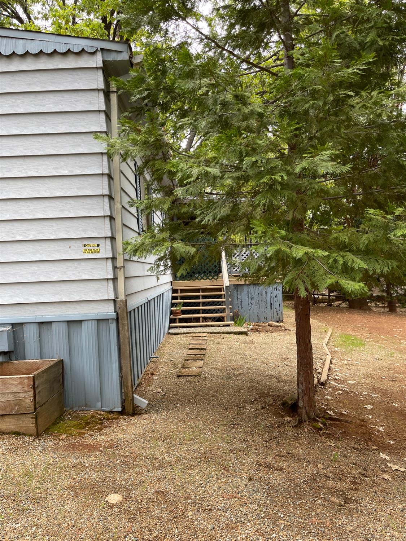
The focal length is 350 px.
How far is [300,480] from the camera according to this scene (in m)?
2.70

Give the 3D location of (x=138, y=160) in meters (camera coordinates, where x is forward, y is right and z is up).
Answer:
(6.17, -1.13, 1.93)

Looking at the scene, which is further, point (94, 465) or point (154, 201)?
point (154, 201)

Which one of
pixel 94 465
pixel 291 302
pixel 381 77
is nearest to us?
pixel 94 465

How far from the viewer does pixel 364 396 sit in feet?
15.4

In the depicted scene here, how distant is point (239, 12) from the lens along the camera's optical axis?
3859mm

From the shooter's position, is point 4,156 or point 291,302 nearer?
point 4,156

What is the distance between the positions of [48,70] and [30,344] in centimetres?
302

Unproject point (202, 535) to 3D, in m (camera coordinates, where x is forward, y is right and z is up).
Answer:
(2.09, 0.00, -1.58)

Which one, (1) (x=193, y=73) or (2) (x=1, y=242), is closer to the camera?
(1) (x=193, y=73)

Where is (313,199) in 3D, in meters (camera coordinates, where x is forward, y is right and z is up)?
(3.07, 0.97, 0.62)

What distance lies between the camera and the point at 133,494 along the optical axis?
2.48 meters

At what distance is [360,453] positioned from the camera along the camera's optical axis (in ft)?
10.3

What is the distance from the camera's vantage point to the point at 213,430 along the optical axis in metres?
3.52

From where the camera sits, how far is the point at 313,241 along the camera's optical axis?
300cm

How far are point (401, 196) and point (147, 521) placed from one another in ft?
11.1

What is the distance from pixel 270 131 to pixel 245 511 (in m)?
2.78

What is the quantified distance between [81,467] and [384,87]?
4.30 meters

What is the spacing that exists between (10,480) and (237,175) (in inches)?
113

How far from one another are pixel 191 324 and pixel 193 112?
6.52m

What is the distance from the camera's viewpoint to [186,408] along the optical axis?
4078 mm

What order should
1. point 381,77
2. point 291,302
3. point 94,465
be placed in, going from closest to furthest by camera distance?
point 94,465, point 381,77, point 291,302

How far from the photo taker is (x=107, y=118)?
3922mm
